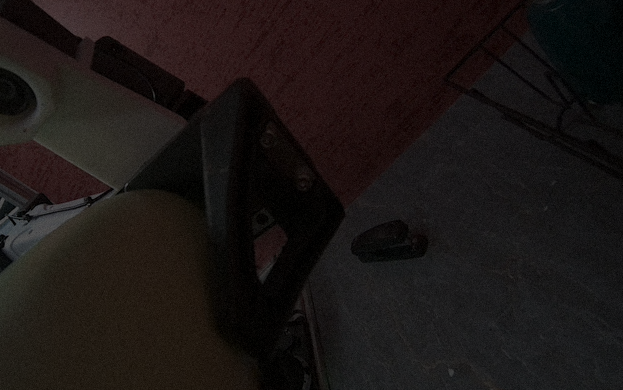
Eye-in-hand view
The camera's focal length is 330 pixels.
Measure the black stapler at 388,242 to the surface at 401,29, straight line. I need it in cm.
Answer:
34.7 centimetres
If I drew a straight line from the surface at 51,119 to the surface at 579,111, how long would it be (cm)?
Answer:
Straight line: 49.9 centimetres.
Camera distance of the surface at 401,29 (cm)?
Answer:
60.2 centimetres from the camera.
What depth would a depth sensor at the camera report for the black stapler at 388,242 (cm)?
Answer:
Maybe 47.9 centimetres.
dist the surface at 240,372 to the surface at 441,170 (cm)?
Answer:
Close to 51.5 centimetres.
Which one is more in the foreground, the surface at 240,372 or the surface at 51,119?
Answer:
The surface at 240,372.
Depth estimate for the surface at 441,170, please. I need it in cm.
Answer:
Around 54.0 centimetres.
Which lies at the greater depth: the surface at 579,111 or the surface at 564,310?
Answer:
Looks like the surface at 579,111.
